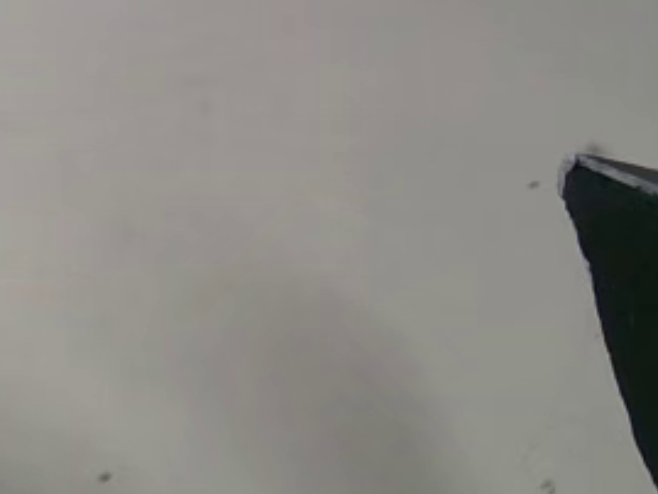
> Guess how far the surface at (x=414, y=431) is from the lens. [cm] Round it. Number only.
14
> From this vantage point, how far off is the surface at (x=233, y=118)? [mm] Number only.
178
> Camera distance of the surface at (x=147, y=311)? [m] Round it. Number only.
0.15
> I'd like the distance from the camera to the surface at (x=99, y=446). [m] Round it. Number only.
0.14
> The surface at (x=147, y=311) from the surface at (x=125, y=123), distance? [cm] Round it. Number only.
4
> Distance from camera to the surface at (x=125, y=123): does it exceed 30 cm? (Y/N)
N
